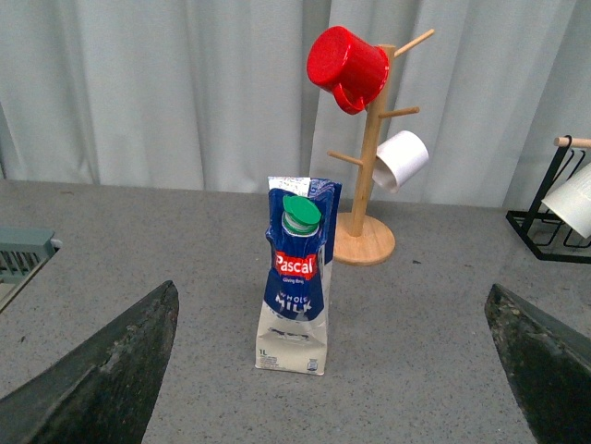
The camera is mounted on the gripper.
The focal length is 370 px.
the cup near <403, 154> physical width: 8.7cm
